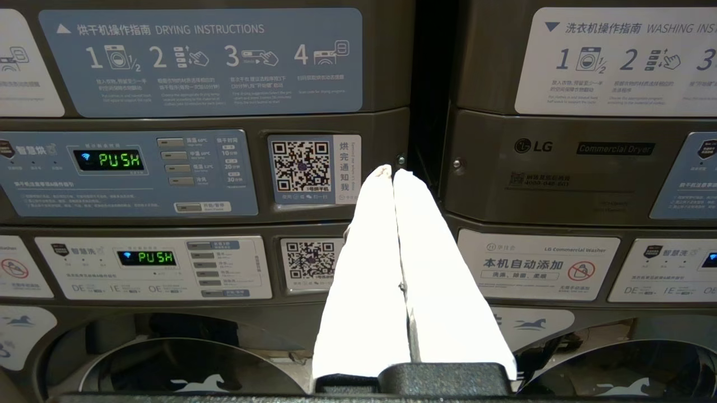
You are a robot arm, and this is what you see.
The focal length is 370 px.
**Which has the larger distance to the camera, the spot at pixel (319, 229) or the spot at pixel (81, 336)?**
the spot at pixel (81, 336)

**does the spot at pixel (152, 149) sit further than 30 cm away from the lens
Write 1 for yes and 0 for no.**
1

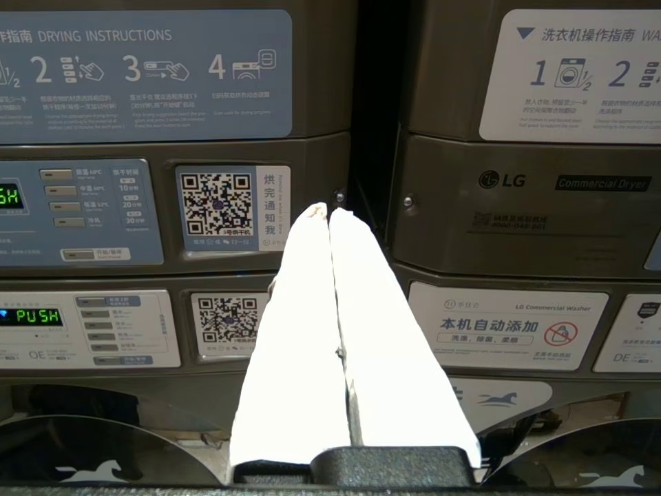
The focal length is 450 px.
**Which has the larger distance to the camera, the spot at pixel (10, 220) or the spot at pixel (584, 396)?**
the spot at pixel (584, 396)

**does the spot at pixel (253, 78) sit further than 10 cm away from the lens
Write 1 for yes and 0 for no.**
1

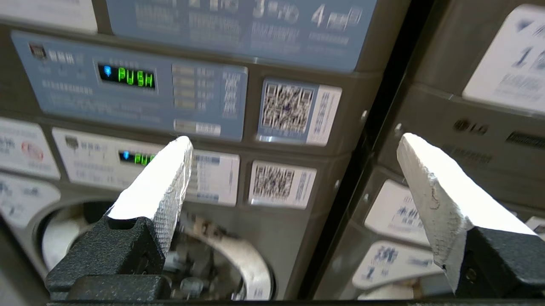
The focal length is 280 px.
**Which has the larger distance to the camera, the spot at pixel (280, 201) or the spot at pixel (141, 41)?**
the spot at pixel (280, 201)

**does the spot at pixel (244, 256) sit further than 30 cm away from the lens
Write 1 for yes and 0 for no.**
1

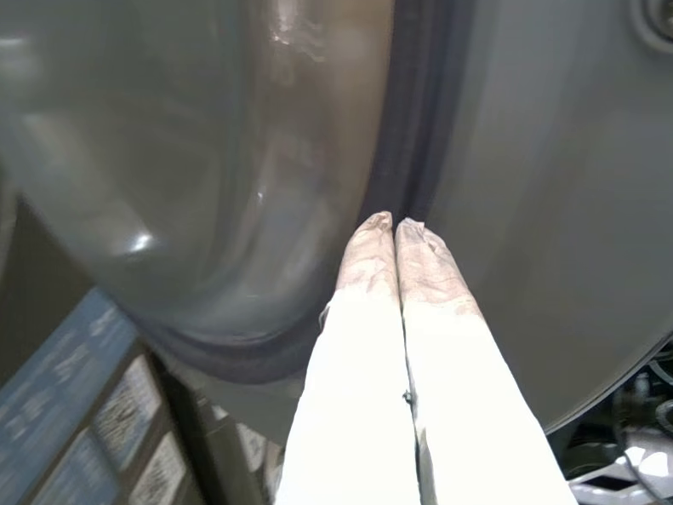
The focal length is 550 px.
**Which has the larger distance to the camera, the spot at pixel (83, 335) or the spot at pixel (5, 261)?**
the spot at pixel (83, 335)

**does the spot at pixel (23, 493) sit further than 30 cm away from the lens
Write 1 for yes and 0 for no.**
1

